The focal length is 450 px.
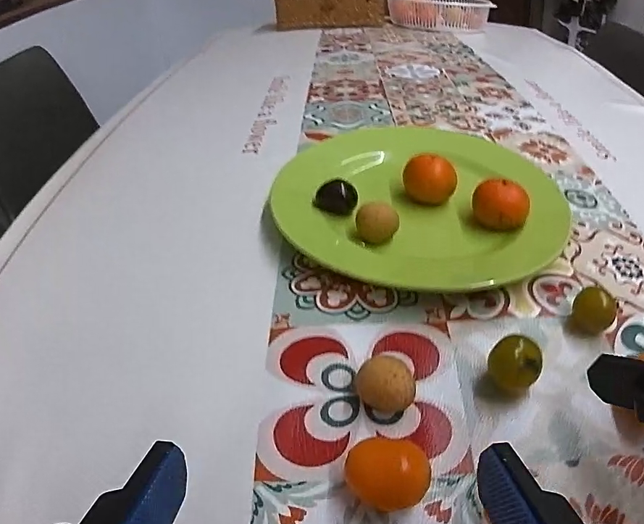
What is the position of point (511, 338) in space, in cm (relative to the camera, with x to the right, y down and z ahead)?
(9.1, 3.5, 19.8)

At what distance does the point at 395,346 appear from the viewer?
23.0cm

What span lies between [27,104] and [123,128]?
22.01 inches

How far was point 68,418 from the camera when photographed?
0.207 meters

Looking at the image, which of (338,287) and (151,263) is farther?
(151,263)

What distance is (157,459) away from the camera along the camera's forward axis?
0.326 feet

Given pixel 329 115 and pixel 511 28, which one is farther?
pixel 511 28

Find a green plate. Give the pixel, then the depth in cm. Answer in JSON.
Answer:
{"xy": [452, 265], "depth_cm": 25.5}

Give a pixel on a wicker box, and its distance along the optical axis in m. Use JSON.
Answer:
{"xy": [329, 6], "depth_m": 0.923}

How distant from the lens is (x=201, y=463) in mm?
185

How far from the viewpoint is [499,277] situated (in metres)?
0.238

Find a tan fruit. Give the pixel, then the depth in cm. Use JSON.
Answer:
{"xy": [385, 383], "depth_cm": 18.9}

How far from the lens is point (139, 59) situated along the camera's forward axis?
60.33 inches

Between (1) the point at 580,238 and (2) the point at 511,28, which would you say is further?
(2) the point at 511,28

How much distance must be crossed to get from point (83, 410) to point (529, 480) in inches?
8.75

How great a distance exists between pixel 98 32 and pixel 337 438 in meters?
1.568

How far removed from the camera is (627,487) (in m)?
0.152

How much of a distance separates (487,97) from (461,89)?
1.53 inches

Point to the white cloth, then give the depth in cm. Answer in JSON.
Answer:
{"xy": [105, 287], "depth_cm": 29.0}

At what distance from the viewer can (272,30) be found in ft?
3.279

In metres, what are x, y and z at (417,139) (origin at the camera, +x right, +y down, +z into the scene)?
(0.084, -0.112, 0.385)
